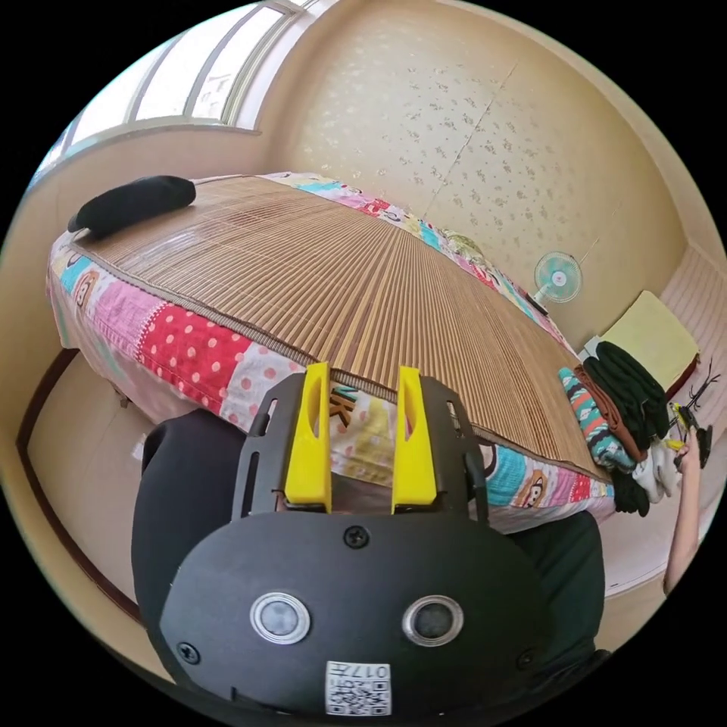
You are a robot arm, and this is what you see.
When the spot at (202,372) and the spot at (381,294) are compared by distance to the camera, the closer is the spot at (202,372).
As the crow flies, the spot at (381,294) to the spot at (412,311) is 0.055 m.
Straight-line distance, the spot at (415,275) to the spot at (204,417): 0.447 m.
Seen from the camera, of the spot at (448,521) and the spot at (316,317) the further one is the spot at (316,317).
The spot at (316,317) lies at a distance from the spot at (202,372) of about 0.125 m.
For the spot at (204,417) versus the spot at (412,311), closer to the camera is the spot at (204,417).
